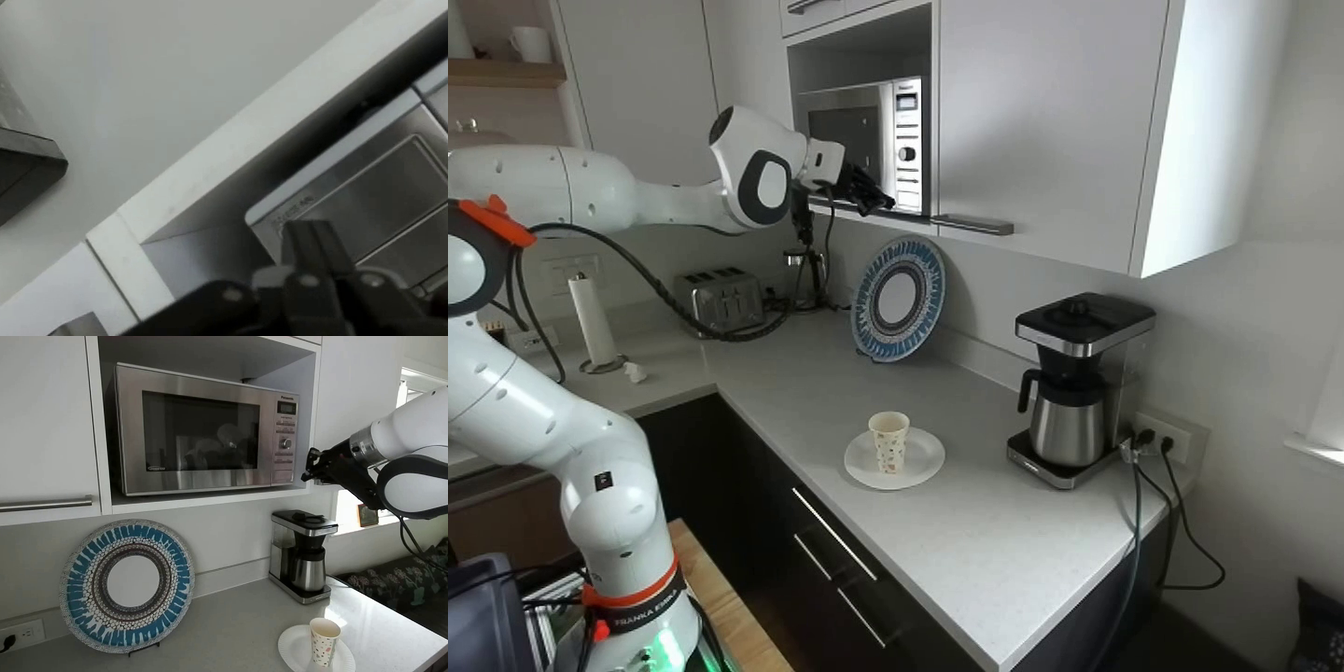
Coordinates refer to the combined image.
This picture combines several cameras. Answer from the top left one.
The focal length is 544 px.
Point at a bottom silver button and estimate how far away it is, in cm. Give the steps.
Pixel: (392, 185)
Edges: (353, 176), (392, 238)
Size in pixels = √((392 − 353)² + (238 − 176)²) = 73 px
Physical size ≈ 3.0 cm
Depth = focal length × physical size / size in pixels = 544 × 3.0 / 73 = 22.4 cm
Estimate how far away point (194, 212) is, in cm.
24.9
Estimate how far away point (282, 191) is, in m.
0.234
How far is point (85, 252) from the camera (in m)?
0.248
